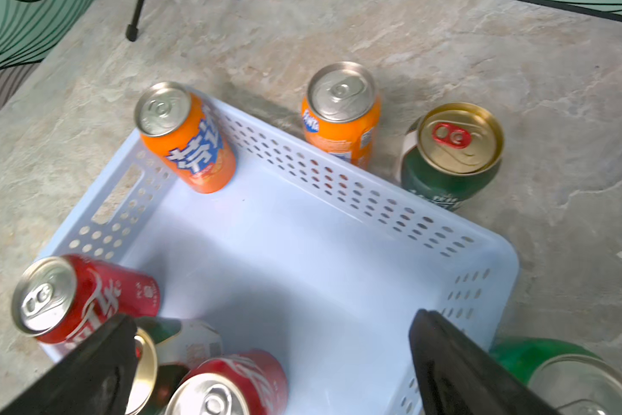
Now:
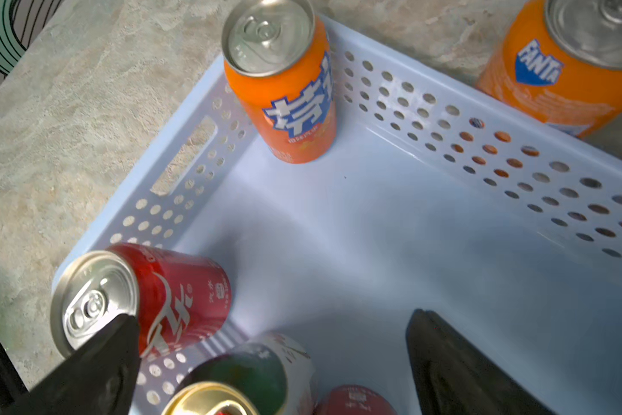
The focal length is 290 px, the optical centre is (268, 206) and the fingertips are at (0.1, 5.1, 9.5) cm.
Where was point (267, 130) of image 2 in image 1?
[177, 170]
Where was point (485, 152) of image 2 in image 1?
[314, 173]
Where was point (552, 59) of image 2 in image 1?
[313, 119]
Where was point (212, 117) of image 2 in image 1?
[138, 164]
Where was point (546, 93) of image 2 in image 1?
[317, 136]
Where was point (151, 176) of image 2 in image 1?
[91, 209]
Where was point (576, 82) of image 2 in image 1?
[327, 130]
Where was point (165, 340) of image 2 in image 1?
[97, 316]
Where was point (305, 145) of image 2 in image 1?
[207, 178]
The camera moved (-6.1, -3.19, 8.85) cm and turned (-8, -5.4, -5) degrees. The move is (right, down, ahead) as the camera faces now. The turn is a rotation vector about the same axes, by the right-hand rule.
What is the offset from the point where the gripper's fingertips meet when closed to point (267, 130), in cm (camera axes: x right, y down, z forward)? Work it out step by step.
In image 1: (177, 170)
Lens distortion: small
Corrected for the turn = (177, 170) rotated by (8, 5.4, 5) degrees = (209, 123)
Disparity in x = 209 - 267 = -58 px
Pixels from centre = 209 - 268 = -59 px
Depth = (focal length × move right - pixels from centre × move ahead) / disparity = (290 × (-6.1) - (-59) × 8.85) / (-58) = (-1769 - (-522.15)) / (-58) = -1246.85 / (-58) = 21.5 cm
Right of the camera ≈ -0.1 cm
Down from the camera ≈ -5.3 cm
From the fingertips = (right, down, depth) - fingertips = (-0.1, -5.3, 21.5) - (0.1, 5.1, 9.5) = (-0.2, -10.4, 12.0) cm
Would the fingertips close on that exact spot? no
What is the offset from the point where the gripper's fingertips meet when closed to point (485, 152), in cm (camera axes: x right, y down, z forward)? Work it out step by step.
In image 1: (314, 173)
Lens distortion: small
Corrected for the turn = (314, 173) rotated by (8, 5.4, 5) degrees = (349, 136)
Disparity in x = 349 - 485 = -136 px
Pixels from centre = 349 - 268 = 81 px
Depth = (focal length × move right - pixels from centre × move ahead) / disparity = (290 × (-6.1) - 81 × 8.85) / (-136) = (-1769 - 716.85) / (-136) = -2485.85 / (-136) = 18.3 cm
Right of the camera ≈ 13.7 cm
Down from the camera ≈ -3.2 cm
From the fingertips = (right, down, depth) - fingertips = (13.7, -3.2, 18.3) - (0.1, 5.1, 9.5) = (13.6, -8.3, 8.8) cm
Would the fingertips close on that exact spot? no
